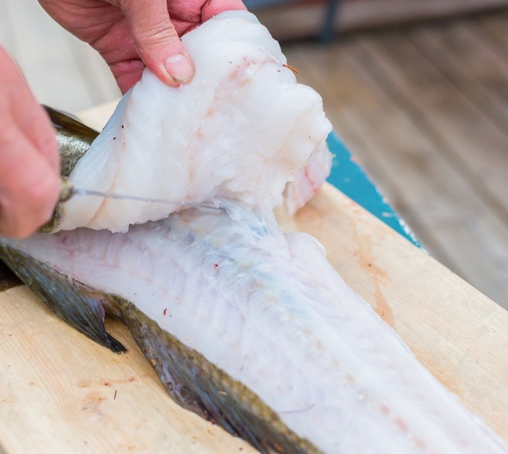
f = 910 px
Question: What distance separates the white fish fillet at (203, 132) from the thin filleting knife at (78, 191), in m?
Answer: 0.079m

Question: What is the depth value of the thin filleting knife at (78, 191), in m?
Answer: 0.518m

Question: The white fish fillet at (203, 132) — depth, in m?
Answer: 0.525m

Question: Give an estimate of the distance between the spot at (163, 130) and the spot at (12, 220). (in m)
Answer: 0.101m

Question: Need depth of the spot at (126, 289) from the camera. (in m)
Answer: 0.556m

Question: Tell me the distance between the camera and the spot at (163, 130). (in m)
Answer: 0.522m

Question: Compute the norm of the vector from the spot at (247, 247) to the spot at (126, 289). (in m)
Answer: 0.078m

